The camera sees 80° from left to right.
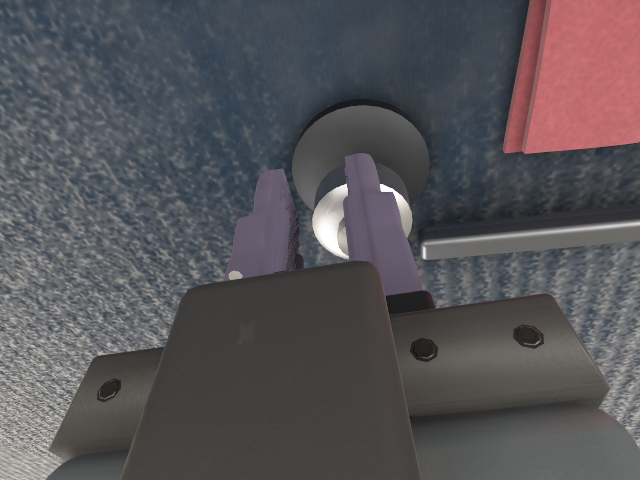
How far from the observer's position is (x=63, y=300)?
315mm

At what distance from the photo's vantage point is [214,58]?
0.608 feet

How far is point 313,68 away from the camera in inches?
7.31

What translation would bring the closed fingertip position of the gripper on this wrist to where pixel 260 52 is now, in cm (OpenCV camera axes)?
(-2.9, -7.0, 2.5)

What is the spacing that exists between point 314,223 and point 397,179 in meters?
0.043

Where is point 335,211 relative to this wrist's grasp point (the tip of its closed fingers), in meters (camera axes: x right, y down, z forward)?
(0.007, 0.008, 0.009)

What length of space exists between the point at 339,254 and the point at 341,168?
0.135 feet

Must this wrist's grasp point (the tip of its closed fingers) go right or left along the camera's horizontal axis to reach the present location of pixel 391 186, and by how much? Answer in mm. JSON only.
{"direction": "right", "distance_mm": 31}

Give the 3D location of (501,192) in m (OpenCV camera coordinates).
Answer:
(0.107, -0.028, 0.224)

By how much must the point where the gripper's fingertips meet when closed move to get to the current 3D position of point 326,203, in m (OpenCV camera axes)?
(0.003, 0.004, 0.010)

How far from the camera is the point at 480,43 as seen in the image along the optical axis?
174 millimetres

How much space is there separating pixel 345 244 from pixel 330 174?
0.117 feet

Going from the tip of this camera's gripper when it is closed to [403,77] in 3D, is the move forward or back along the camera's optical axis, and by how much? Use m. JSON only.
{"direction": "forward", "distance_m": 0.029}

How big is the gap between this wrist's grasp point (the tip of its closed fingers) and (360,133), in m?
0.052

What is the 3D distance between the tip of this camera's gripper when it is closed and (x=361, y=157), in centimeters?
2.4

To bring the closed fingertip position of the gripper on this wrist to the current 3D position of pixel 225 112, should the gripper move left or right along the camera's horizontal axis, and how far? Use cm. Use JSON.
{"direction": "left", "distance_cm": 5.1}

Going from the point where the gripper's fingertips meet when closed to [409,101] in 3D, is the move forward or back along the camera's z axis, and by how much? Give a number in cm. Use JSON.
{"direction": "forward", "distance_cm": 3.6}

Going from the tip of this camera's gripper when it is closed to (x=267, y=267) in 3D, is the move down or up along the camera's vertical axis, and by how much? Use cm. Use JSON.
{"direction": "down", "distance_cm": 2.8}

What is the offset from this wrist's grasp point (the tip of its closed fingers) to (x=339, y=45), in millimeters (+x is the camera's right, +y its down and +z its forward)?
(9, -71, 21)

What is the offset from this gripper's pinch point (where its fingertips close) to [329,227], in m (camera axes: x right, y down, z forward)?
(0.004, 0.015, 0.015)
